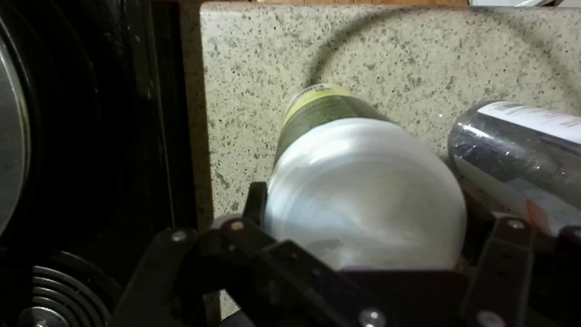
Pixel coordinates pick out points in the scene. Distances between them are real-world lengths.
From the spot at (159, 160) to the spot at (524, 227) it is 0.262 metres.
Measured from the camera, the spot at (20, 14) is 0.230 metres away.
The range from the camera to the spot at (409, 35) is 0.308 metres.
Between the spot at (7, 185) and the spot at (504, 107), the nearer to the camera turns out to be the spot at (7, 185).
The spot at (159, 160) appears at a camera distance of 0.289 metres.
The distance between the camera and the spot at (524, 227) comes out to 0.116 metres.
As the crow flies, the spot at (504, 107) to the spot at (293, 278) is 0.276 metres.
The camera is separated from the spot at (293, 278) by 0.084 metres.
